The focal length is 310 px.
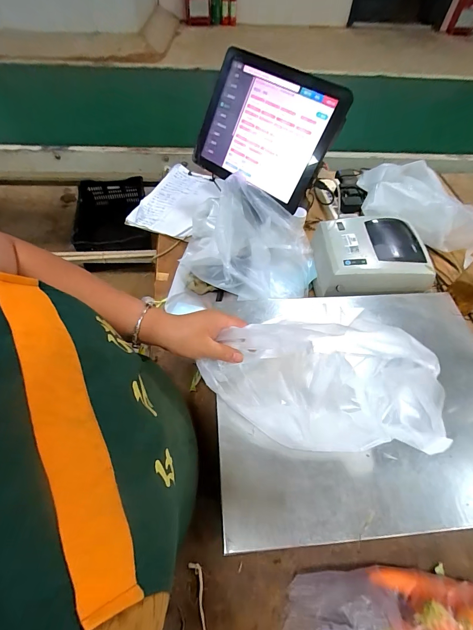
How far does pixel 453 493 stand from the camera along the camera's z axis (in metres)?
0.438

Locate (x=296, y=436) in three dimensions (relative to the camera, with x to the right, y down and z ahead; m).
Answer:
(0.084, 0.172, 0.443)

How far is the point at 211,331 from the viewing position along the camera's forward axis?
42.6cm

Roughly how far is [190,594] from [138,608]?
0.327 meters

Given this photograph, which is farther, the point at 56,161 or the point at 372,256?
the point at 56,161

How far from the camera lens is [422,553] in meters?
0.496

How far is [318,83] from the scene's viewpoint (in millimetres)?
648

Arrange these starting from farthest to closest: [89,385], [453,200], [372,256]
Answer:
[453,200]
[372,256]
[89,385]

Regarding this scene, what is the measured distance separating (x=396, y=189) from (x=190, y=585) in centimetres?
98.5

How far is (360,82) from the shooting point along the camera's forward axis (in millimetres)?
1540

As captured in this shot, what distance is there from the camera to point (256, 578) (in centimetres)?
47.0

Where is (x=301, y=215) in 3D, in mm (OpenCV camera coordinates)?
(167, -257, 804)

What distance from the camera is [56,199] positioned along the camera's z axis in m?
2.110

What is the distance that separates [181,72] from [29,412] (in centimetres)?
185.2

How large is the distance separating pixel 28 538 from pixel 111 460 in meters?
0.071

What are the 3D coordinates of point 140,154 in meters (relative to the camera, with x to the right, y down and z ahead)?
(-0.337, -0.560, 1.093)

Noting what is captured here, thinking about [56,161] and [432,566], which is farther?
[56,161]

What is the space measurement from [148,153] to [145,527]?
1.152 meters

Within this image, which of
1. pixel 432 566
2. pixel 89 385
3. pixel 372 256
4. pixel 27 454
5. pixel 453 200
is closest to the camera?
pixel 27 454

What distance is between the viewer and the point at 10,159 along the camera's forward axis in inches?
42.83

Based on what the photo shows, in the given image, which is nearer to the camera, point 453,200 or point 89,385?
point 89,385

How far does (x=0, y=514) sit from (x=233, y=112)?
34.53 inches

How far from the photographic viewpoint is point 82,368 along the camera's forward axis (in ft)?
0.857
